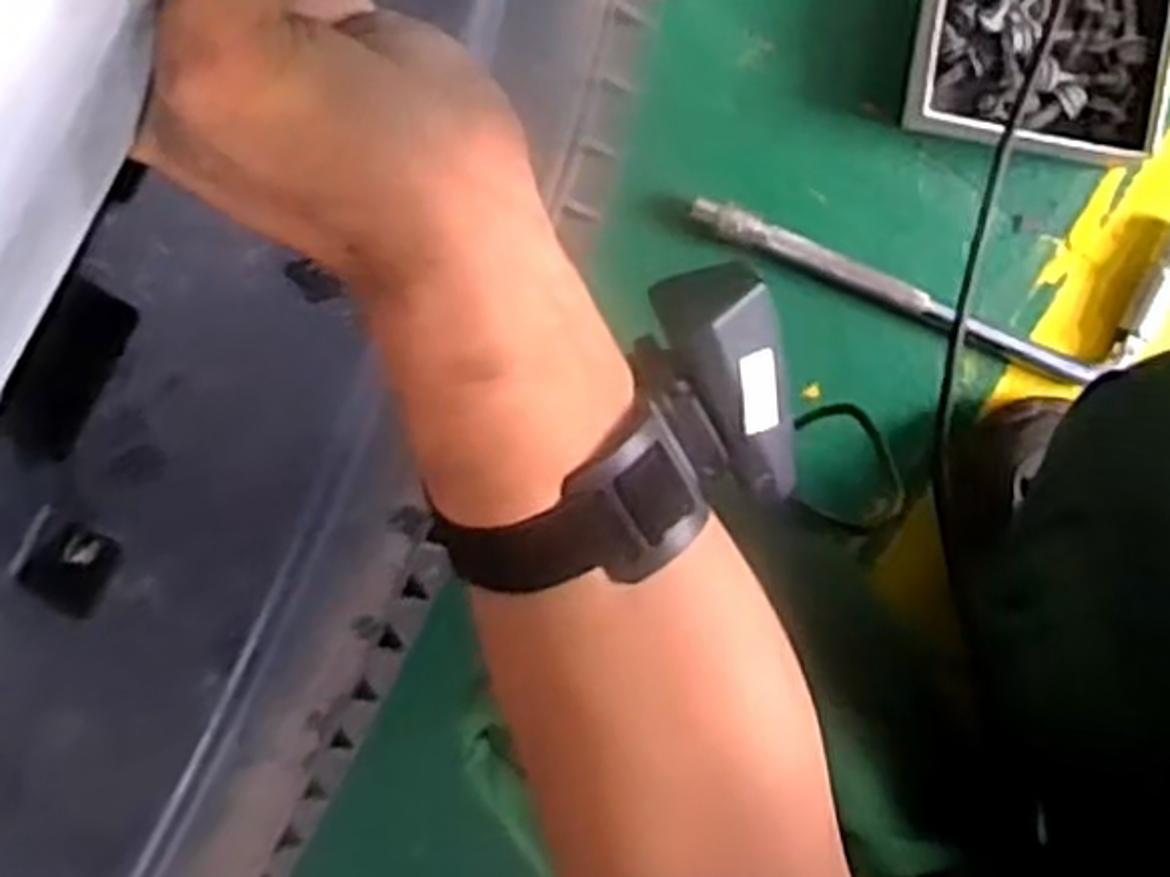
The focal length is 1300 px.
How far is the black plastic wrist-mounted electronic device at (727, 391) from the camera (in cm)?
37.7
